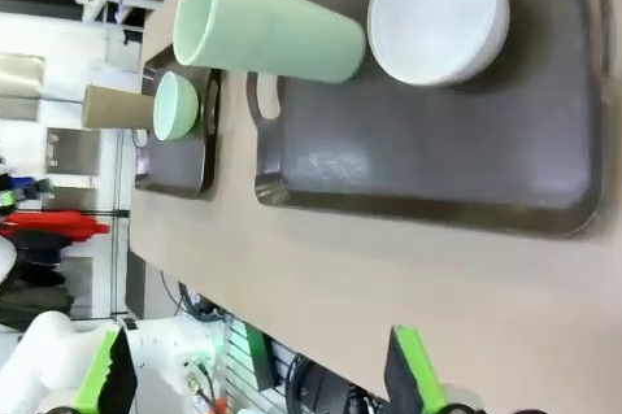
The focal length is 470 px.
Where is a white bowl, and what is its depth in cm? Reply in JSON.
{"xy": [438, 11], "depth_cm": 32.5}
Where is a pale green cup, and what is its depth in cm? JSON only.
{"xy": [236, 24], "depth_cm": 34.1}
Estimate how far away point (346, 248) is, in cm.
44.3
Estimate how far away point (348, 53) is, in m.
0.410
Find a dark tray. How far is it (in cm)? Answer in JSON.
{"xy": [496, 151], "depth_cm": 29.8}
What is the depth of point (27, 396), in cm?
83.6
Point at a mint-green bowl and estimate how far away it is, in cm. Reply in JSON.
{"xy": [182, 90], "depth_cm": 70.8}
